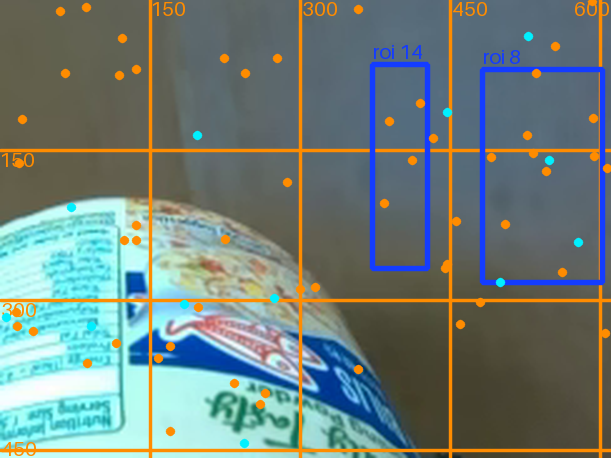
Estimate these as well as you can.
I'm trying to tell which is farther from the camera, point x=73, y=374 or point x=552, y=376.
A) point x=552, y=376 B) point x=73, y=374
A) point x=552, y=376
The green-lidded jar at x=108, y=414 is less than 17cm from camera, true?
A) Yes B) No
A) Yes
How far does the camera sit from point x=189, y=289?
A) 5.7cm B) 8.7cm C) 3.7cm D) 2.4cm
B) 8.7cm
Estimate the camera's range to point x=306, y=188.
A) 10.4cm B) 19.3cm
B) 19.3cm
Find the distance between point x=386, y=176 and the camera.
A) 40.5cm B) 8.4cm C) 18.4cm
C) 18.4cm
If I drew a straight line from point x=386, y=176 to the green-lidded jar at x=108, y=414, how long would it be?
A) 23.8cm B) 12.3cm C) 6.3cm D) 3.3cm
B) 12.3cm
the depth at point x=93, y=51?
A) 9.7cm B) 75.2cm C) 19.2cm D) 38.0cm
C) 19.2cm
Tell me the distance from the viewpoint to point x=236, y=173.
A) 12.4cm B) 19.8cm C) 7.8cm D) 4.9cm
B) 19.8cm
